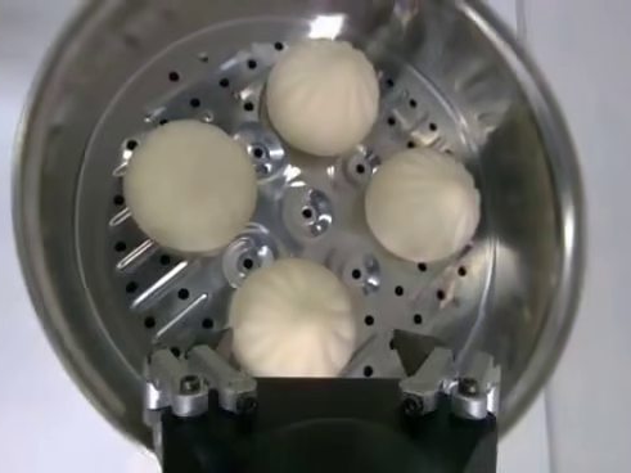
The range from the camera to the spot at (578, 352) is 17.3 in.
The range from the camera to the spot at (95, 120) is 9.3 in.
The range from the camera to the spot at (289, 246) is 10.5 in.
